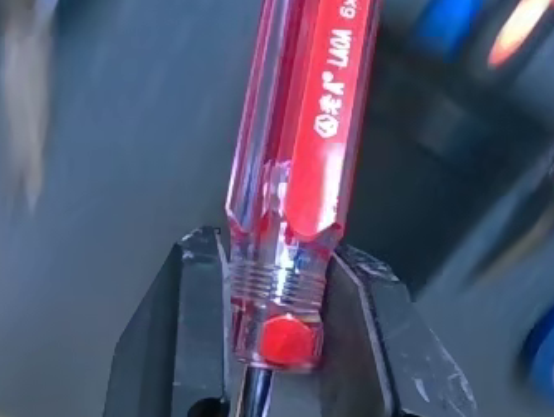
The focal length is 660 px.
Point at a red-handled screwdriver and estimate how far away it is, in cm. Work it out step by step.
Position in the image: (306, 97)
Endpoints: (234, 167), (348, 188)
Span in pixels = √((348 − 234)² + (188 − 167)²) = 116 px
Real span ≈ 2.2 cm
Depth = focal length × real span / span in pixels = 660 × 2.2 / 116 = 12.5 cm
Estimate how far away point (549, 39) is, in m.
0.287
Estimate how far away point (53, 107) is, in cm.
26.8
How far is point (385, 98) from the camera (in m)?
0.229
